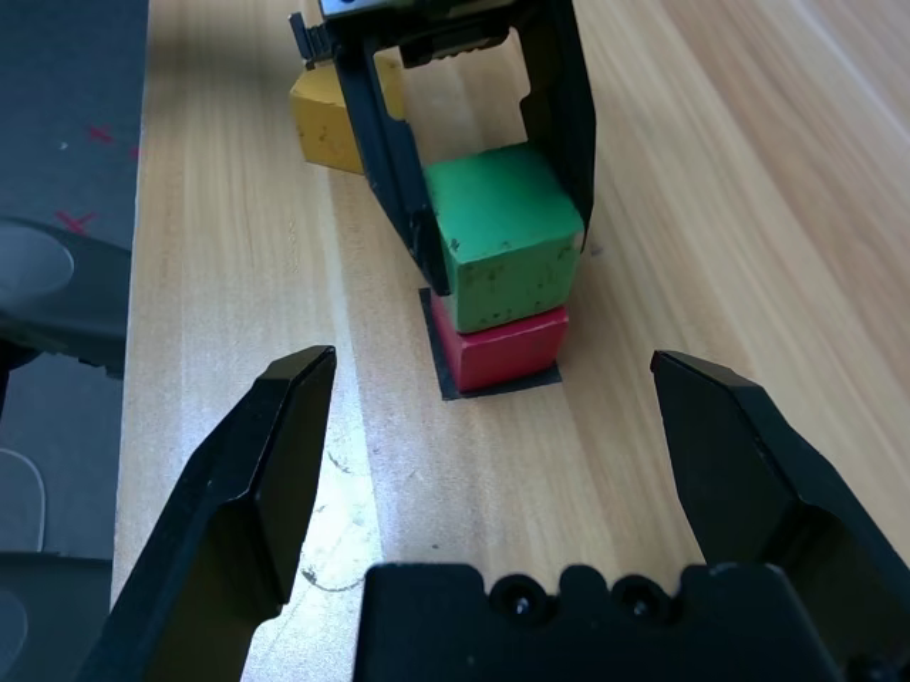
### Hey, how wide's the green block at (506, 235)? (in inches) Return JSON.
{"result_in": 1.7}

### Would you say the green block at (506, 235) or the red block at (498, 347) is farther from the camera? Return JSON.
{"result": "red block"}

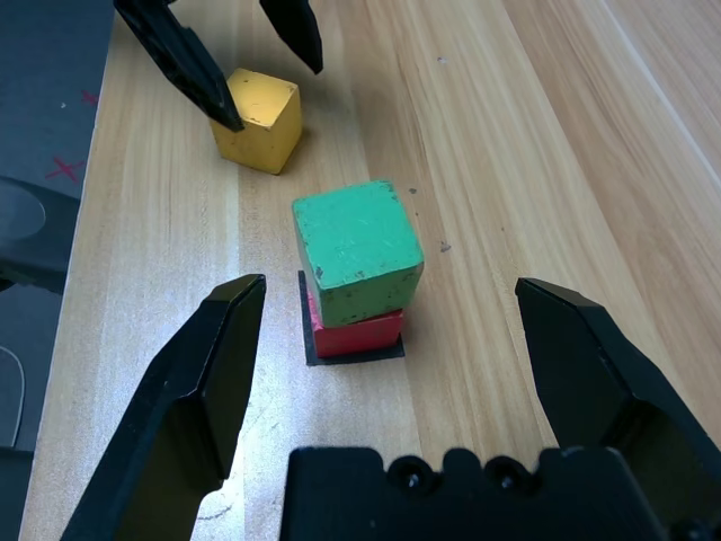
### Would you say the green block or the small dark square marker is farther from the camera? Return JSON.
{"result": "small dark square marker"}

